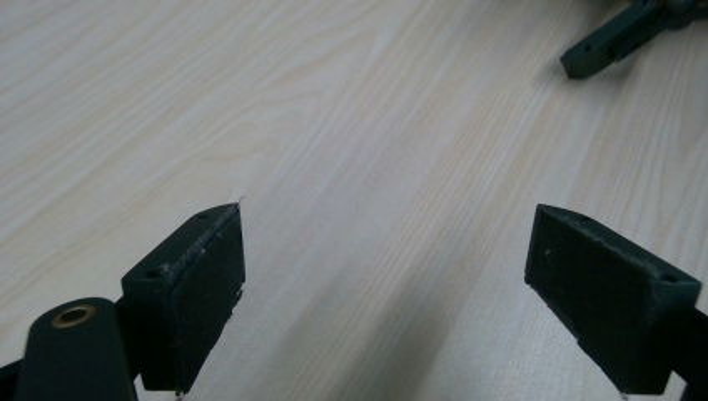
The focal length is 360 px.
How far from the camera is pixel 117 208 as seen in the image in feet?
0.505

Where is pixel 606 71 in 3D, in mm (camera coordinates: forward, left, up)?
(199, -140, 72)

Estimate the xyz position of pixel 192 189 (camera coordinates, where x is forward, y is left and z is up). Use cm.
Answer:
(15.9, 7.1, 0.5)

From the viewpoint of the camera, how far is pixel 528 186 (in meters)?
0.162

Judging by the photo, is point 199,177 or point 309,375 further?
point 199,177

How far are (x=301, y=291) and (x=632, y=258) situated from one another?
0.341 ft

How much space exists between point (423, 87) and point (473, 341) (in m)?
0.126

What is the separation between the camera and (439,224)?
0.500 feet

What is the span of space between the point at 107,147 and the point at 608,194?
23.1 centimetres

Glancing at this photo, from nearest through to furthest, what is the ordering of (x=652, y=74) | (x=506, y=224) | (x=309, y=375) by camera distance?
(x=309, y=375) → (x=506, y=224) → (x=652, y=74)

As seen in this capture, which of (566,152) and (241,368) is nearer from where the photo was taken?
(241,368)

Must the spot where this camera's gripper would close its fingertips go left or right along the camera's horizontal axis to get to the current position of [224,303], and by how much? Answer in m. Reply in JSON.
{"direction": "left", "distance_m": 0.039}

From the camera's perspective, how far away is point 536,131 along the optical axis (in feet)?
0.583

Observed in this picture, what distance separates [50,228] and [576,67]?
9.96 inches

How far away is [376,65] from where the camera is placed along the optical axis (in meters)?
0.198

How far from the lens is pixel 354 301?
137 mm

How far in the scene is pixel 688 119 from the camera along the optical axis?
18.3 centimetres

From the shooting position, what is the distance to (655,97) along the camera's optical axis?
0.190 m

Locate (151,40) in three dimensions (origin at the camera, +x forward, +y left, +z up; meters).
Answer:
(0.205, 0.116, 0.091)

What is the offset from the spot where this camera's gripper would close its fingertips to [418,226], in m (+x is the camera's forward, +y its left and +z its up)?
(0.038, -0.017, -0.003)

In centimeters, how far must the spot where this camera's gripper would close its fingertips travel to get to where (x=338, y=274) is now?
3.9

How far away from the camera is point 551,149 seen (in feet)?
0.565

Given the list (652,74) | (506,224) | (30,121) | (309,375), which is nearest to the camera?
(309,375)

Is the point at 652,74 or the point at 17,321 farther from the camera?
the point at 652,74

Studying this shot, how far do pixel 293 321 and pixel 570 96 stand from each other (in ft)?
0.584

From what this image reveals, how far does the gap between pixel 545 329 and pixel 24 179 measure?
22.6 cm

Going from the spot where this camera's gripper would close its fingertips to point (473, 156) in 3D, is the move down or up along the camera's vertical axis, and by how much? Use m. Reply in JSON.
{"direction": "up", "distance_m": 0.028}
